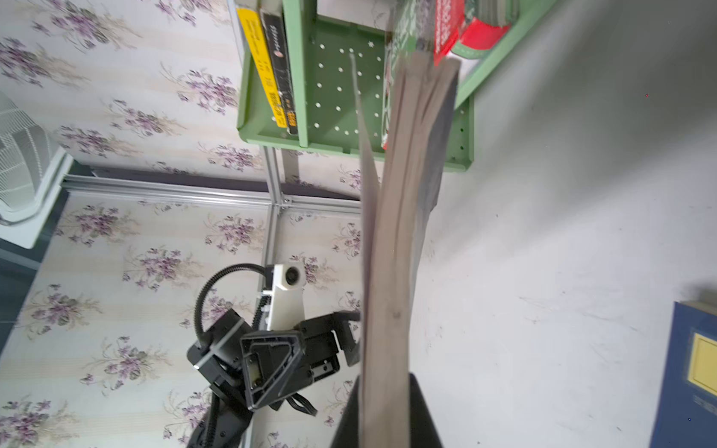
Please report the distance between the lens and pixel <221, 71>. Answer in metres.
The depth is 0.624 meters.
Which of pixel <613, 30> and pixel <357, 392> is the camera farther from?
Pixel <613, 30> is farther.
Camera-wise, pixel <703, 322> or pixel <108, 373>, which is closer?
It looks like pixel <703, 322> is nearer.
